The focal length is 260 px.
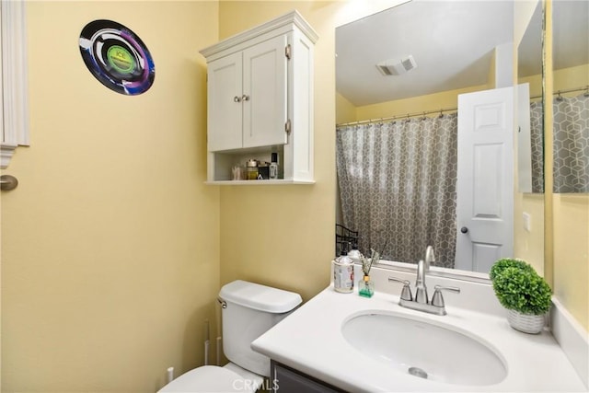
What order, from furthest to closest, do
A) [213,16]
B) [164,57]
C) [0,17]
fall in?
[213,16], [164,57], [0,17]

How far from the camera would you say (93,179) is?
1068 mm

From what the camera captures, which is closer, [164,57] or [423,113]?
[423,113]

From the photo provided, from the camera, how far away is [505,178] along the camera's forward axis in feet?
2.94

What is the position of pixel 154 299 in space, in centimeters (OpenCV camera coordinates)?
(-71, 52, 129)

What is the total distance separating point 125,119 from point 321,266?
1139mm

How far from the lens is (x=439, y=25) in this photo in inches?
39.5

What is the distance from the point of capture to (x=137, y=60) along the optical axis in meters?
1.19

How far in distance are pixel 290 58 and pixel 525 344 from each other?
127 centimetres

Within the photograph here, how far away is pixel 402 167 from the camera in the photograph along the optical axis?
1076 mm

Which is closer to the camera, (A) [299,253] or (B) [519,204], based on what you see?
(B) [519,204]

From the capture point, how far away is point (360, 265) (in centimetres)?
113

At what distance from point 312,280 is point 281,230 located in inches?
11.9

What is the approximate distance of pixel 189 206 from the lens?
1.44 meters

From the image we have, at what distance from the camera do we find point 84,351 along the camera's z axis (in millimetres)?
1049

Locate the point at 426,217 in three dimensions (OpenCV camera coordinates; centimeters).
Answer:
(53, 9, 103)

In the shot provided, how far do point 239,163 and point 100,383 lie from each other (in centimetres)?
120

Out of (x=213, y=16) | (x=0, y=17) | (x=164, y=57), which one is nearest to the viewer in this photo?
(x=0, y=17)

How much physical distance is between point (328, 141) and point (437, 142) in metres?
0.46

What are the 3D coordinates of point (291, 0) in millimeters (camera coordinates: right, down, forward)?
(-17, -1012, 1317)

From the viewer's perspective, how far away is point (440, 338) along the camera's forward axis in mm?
837

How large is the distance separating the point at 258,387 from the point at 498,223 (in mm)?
1177
